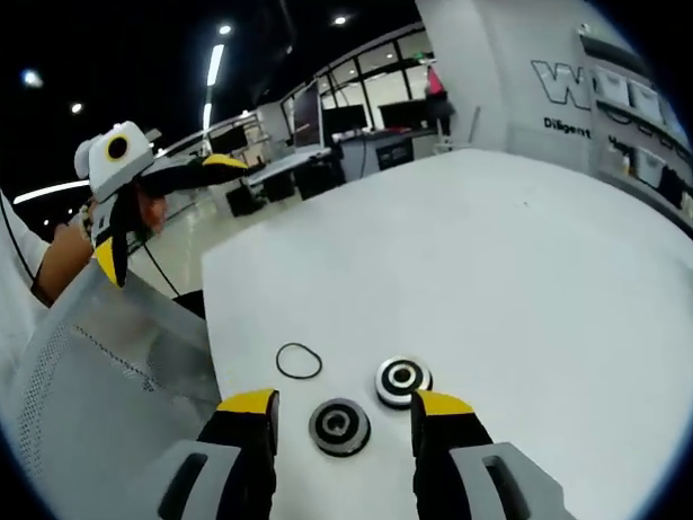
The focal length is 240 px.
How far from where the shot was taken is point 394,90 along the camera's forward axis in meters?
2.88

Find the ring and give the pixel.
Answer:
[299, 361]

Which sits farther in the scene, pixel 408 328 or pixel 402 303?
pixel 402 303

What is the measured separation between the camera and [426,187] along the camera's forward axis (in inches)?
21.14

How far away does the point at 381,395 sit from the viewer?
0.485 feet

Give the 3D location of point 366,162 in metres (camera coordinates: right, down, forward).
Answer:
(0.181, -0.873, 2.015)

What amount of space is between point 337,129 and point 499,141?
1.71 m

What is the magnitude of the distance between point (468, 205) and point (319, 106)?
498 millimetres

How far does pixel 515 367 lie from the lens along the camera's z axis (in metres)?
0.15

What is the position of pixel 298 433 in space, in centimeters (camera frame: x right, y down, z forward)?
(-3.8, 13.4, 14.6)

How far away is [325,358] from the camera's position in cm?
20.6

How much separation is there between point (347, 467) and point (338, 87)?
478.3 centimetres

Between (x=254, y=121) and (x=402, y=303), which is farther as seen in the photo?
(x=254, y=121)

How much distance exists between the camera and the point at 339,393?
0.567 ft

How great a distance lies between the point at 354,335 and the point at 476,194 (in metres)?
0.42

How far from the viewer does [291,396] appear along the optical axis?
17.7 cm

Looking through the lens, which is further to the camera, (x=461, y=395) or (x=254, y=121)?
(x=254, y=121)

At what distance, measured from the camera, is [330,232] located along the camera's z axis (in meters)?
0.43
